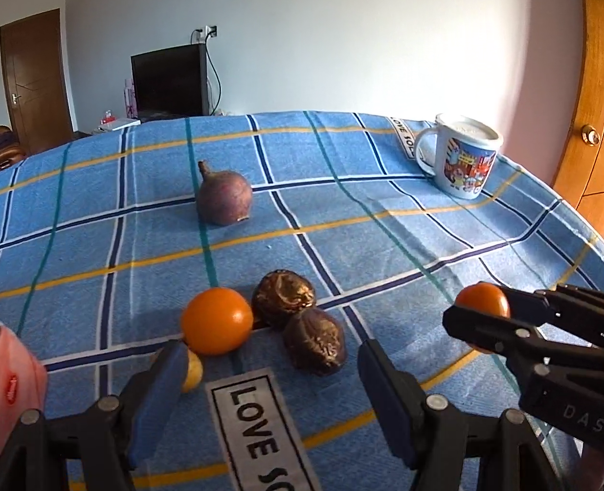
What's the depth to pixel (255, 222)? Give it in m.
0.252 m
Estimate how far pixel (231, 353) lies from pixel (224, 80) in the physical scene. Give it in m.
1.616 m
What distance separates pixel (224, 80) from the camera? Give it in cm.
138.7 cm
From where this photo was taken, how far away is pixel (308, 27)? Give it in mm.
1012 mm
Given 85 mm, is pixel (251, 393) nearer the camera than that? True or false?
false
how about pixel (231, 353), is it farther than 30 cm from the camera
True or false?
false
